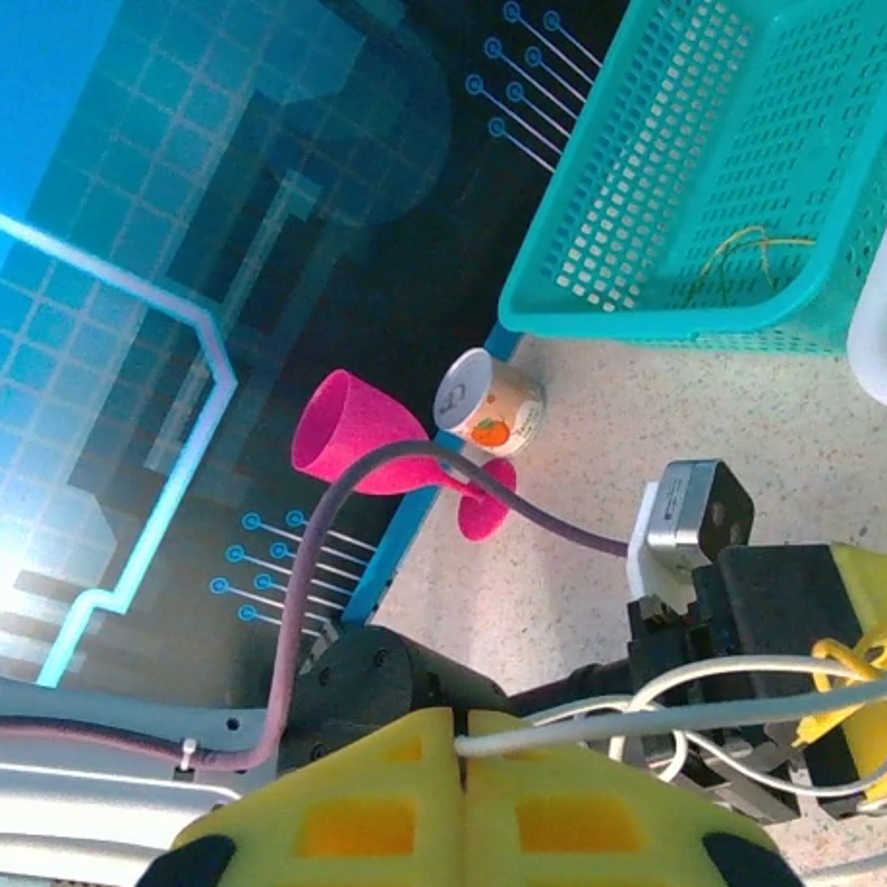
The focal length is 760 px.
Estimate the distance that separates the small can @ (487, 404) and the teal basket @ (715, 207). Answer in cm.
roughly 22.1 centimetres
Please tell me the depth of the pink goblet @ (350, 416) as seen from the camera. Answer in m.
roughly 0.538 metres
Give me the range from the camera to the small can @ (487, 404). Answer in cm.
roughly 60.2 centimetres
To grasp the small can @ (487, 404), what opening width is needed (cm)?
roughly 9.2 centimetres
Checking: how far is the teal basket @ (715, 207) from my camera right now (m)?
roughly 0.545 metres
